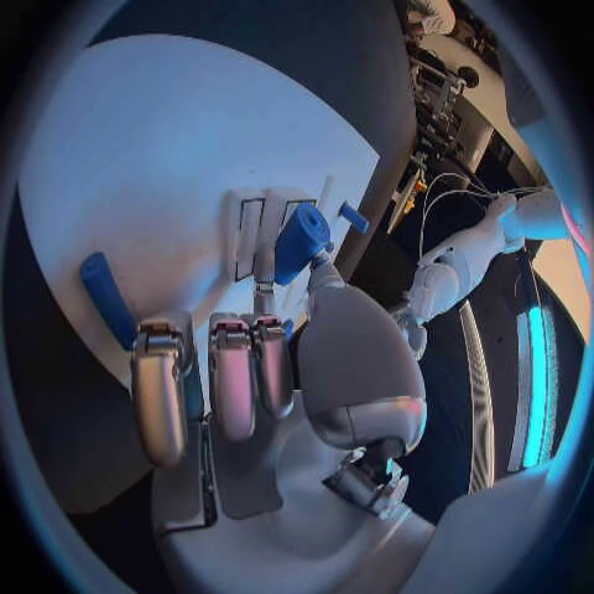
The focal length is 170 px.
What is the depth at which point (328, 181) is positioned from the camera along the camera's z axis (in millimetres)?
164

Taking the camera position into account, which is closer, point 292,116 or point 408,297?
point 292,116

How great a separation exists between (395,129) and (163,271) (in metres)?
0.396

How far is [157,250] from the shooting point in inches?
2.90

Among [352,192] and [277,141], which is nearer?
[277,141]

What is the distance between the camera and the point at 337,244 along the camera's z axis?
30.5 cm

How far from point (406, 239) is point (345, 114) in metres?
2.439

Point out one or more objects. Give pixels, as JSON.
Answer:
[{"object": "blue rod", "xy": [105, 298]}]

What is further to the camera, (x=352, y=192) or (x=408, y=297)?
(x=408, y=297)

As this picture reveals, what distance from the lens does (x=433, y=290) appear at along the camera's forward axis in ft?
0.866

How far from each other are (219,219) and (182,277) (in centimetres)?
4.0

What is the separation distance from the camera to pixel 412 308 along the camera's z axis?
0.306m

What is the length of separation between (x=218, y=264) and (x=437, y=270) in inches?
15.21

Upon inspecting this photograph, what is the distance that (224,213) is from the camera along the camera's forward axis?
98 mm

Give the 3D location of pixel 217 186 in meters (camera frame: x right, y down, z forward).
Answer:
(-0.044, -0.052, 0.083)

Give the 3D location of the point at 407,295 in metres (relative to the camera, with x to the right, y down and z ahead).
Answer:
(0.267, -0.003, 0.334)

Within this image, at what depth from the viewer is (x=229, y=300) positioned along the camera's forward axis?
0.151m

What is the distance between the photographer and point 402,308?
33.0cm
